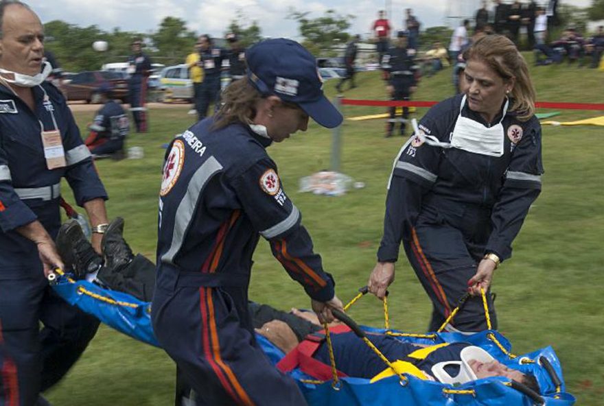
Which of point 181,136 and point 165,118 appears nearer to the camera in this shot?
point 181,136

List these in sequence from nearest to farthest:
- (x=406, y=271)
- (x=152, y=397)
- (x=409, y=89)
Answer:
(x=152, y=397) → (x=406, y=271) → (x=409, y=89)

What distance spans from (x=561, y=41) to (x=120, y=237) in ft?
67.7

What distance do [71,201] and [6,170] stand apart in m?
6.52

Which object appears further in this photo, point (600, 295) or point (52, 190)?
point (600, 295)

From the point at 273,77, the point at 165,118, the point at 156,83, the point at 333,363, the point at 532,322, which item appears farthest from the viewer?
the point at 156,83

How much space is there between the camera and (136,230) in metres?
8.20

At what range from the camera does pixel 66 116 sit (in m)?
3.76

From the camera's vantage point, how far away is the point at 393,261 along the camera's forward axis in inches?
149

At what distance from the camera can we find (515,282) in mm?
6281

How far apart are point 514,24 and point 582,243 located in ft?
55.0

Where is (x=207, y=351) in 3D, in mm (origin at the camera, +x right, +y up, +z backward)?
(-345, -543, -2732)

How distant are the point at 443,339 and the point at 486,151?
37.7 inches

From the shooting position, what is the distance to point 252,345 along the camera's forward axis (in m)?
2.89

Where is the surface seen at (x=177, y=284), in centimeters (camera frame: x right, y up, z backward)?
(-46, -30, -277)

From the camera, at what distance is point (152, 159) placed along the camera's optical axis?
12.9 metres

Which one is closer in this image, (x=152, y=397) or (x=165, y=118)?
(x=152, y=397)

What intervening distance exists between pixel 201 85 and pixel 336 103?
6948mm

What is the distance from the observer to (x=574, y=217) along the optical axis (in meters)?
8.27

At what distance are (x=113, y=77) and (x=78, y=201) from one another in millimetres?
23808

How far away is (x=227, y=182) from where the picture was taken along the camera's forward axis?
8.57 feet

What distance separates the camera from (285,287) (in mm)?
6266

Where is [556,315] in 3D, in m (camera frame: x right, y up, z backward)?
(1.88, -0.83, -5.52)
